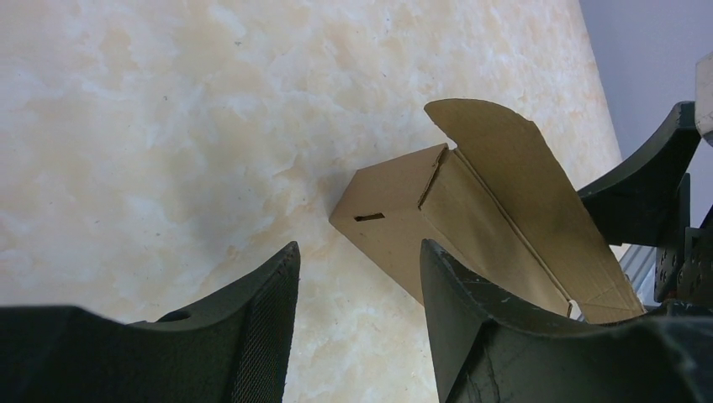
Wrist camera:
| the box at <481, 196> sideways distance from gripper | 8 cm right |
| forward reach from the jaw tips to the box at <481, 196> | 7 cm |
